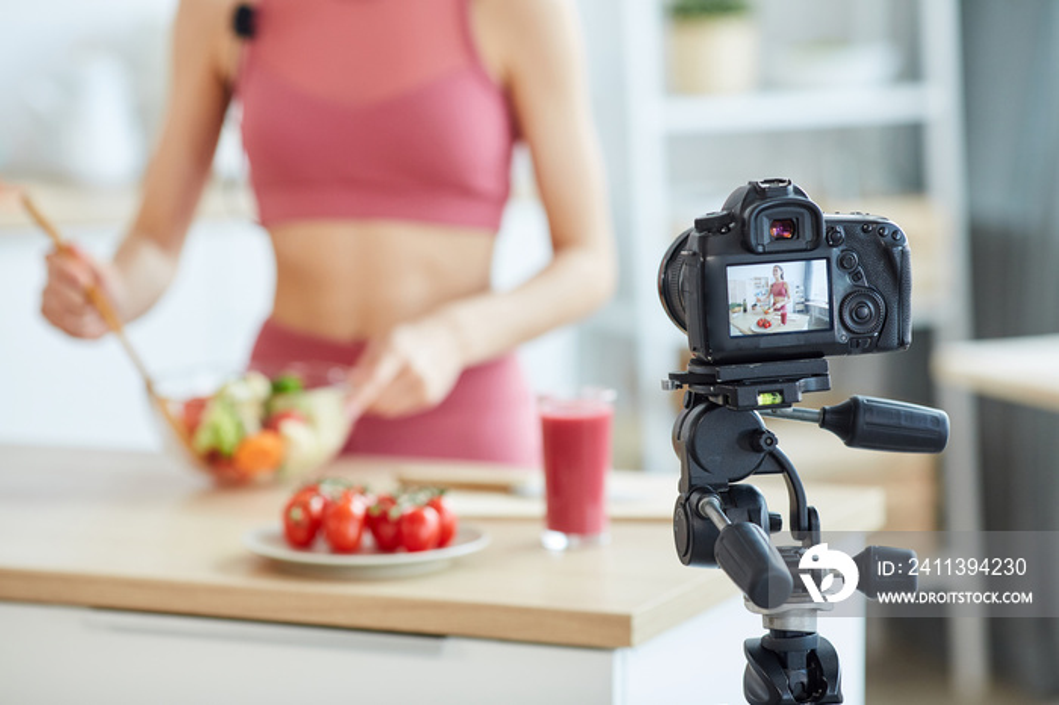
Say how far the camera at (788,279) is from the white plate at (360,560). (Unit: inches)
19.7 inches
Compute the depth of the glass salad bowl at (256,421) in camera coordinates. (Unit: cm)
208.4 centimetres
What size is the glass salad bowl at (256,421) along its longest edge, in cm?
19.0 centimetres
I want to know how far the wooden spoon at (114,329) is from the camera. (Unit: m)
2.114 metres
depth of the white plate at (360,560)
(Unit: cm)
173.3 centimetres
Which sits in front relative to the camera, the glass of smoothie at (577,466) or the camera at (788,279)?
the camera
